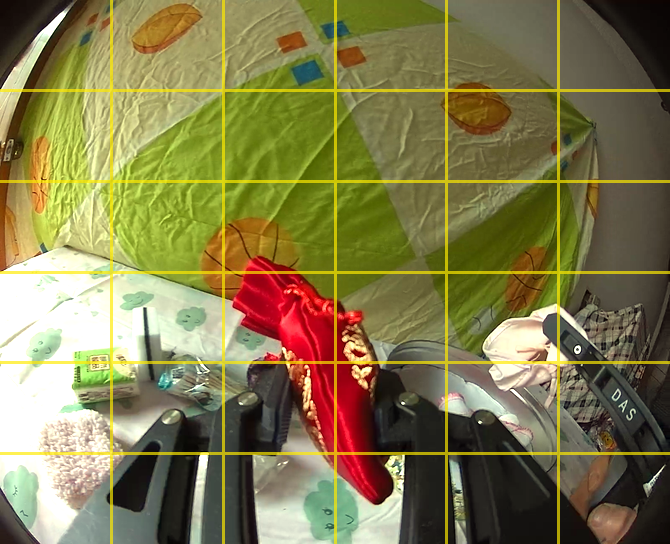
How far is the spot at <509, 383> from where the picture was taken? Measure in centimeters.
The depth is 17.0 centimeters.
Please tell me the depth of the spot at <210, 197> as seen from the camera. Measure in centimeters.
That's 31.7 centimeters.
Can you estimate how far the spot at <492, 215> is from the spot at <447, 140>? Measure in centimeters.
Roughly 15.2 centimeters.
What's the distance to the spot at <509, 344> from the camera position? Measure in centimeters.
I'd estimate 18.3 centimeters.
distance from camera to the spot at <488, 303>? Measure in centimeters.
It's 45.2 centimeters away.
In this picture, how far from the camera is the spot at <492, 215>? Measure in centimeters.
Around 36.7 centimeters.
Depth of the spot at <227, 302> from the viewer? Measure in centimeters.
39.2 centimeters.
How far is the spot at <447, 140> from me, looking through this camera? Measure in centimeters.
I'd estimate 31.8 centimeters.
